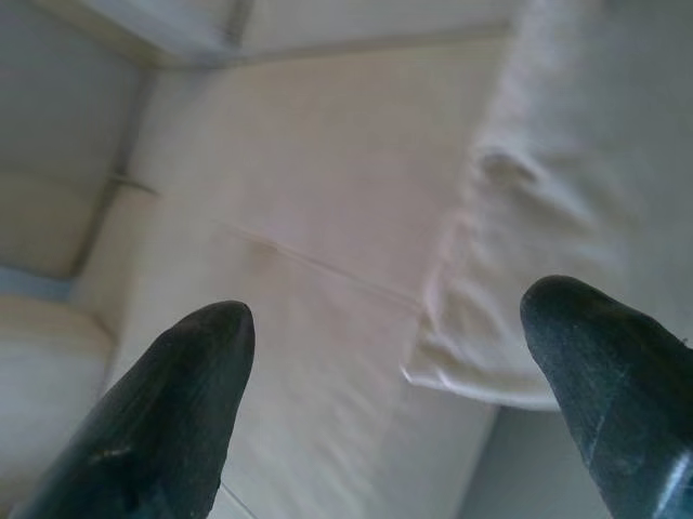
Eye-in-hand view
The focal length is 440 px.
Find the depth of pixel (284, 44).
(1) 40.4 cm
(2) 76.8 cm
2
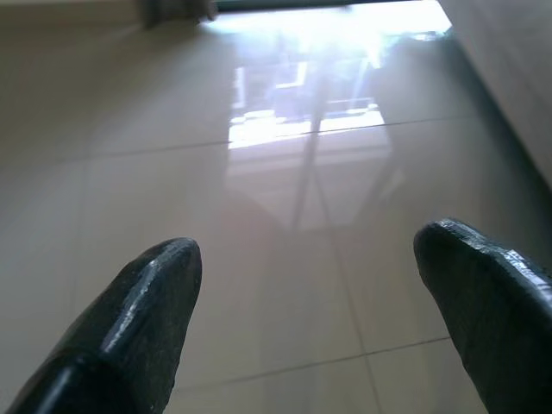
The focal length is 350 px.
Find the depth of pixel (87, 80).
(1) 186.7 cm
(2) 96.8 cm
2
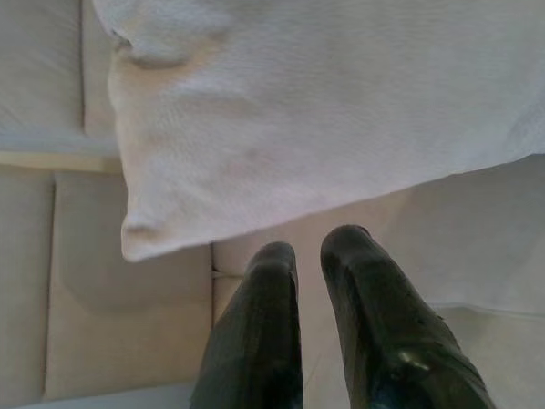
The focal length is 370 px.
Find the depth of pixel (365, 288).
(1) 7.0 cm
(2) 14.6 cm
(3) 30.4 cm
1
